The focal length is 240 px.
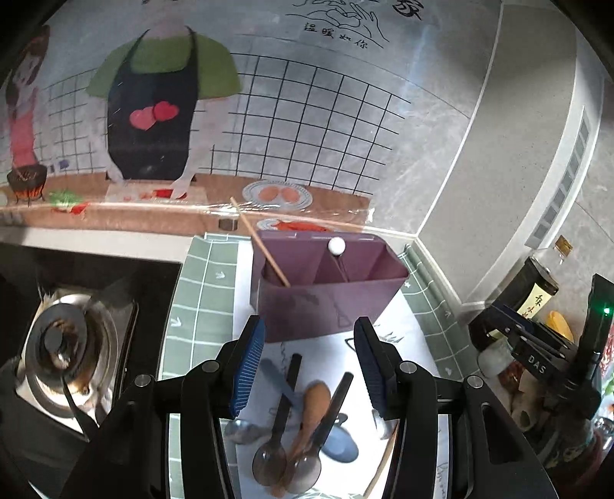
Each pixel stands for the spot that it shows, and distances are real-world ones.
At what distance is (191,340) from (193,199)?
0.232m

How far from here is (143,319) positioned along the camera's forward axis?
0.244 metres

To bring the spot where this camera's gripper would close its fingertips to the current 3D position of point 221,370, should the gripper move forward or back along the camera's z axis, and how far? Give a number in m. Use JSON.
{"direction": "back", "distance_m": 0.057}

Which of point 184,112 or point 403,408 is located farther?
point 184,112

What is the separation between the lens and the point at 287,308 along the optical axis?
0.792 ft

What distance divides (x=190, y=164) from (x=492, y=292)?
0.585 m

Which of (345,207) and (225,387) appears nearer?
(225,387)

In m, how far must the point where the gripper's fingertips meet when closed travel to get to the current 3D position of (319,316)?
0.144

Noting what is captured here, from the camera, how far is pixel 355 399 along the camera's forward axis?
249 millimetres

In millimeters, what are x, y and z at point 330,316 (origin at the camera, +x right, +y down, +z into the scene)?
(27, 69, 278)

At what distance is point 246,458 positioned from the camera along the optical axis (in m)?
0.168

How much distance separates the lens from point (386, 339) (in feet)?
1.081

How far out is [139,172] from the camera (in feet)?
0.984

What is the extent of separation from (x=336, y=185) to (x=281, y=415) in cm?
35.0

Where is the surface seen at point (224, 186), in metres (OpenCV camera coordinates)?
(-0.136, -0.118, 0.354)

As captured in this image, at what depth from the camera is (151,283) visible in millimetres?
287

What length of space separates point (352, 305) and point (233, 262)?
0.679 ft

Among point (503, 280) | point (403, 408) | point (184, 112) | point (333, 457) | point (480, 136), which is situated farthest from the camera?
point (503, 280)

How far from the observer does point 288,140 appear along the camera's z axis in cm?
32.2

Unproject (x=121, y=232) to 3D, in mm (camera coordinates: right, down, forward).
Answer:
(-354, -51, 342)

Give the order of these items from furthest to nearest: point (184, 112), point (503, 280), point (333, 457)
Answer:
point (503, 280), point (184, 112), point (333, 457)

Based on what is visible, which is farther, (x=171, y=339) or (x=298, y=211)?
(x=298, y=211)

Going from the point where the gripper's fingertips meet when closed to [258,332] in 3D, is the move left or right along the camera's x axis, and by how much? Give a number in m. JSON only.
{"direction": "left", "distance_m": 0.023}

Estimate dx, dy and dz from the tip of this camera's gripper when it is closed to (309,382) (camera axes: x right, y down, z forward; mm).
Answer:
(2, 113, 125)

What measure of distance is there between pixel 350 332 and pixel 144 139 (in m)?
0.433

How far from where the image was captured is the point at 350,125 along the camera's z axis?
0.317 m

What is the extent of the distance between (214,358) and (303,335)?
4.54 inches
